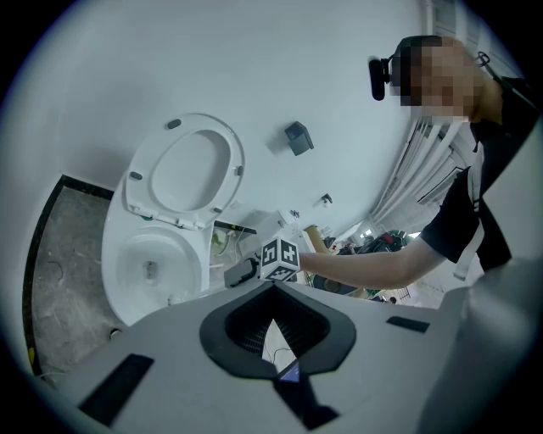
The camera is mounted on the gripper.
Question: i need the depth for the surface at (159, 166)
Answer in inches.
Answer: 12.0

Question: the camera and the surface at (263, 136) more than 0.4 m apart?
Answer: Yep

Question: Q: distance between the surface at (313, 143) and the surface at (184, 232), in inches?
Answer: 40.3

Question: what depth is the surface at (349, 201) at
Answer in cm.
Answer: 227.8

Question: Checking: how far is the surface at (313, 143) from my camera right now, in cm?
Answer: 88.8

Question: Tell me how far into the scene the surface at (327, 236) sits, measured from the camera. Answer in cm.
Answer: 285.6

